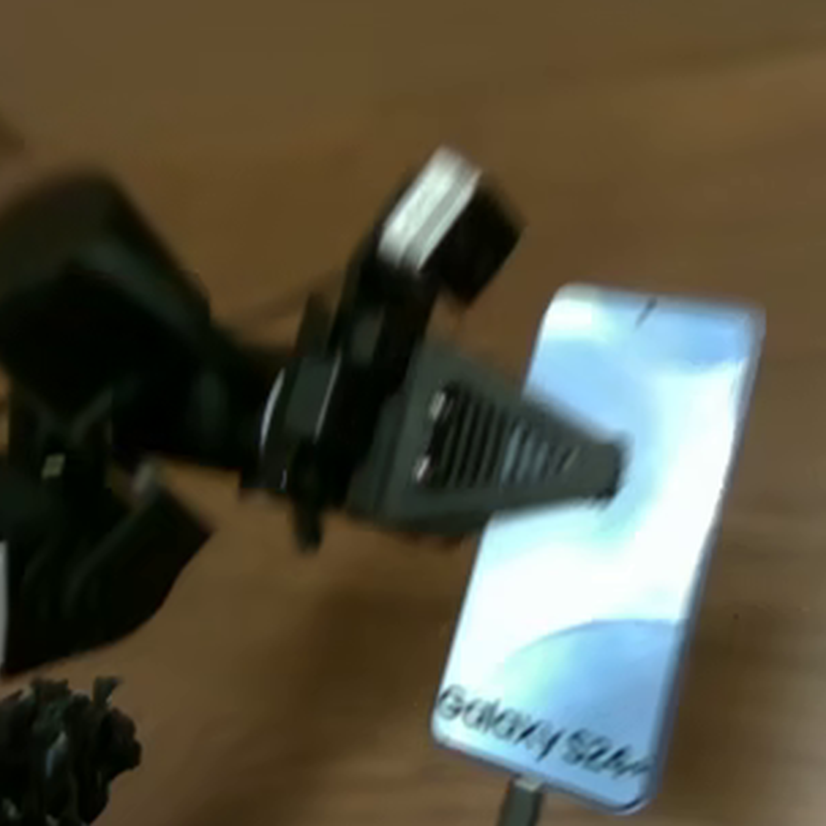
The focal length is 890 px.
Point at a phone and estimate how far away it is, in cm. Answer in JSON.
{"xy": [582, 601], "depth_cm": 27.8}
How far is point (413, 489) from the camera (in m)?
0.287
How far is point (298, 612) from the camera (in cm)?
56.7
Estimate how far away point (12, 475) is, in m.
0.309
